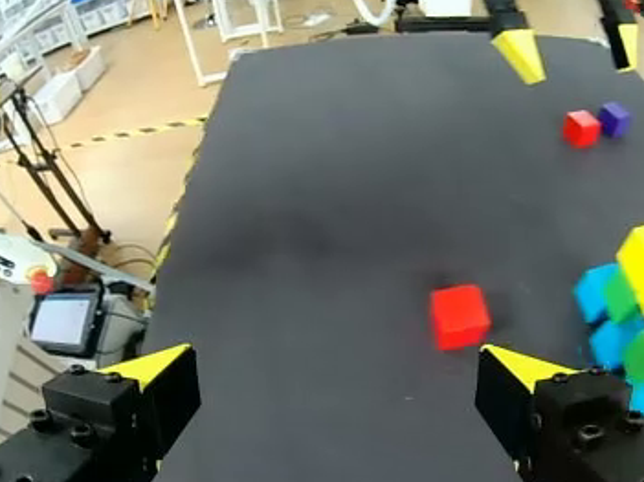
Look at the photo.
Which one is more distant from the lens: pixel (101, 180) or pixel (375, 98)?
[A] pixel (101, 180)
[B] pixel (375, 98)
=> [A]
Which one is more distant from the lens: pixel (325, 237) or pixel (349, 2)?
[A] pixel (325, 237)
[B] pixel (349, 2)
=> [B]
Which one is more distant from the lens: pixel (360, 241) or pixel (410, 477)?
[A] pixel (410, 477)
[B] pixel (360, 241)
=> [B]
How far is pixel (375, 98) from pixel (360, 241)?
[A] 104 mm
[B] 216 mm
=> [B]
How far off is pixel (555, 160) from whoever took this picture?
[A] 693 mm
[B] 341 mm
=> [B]
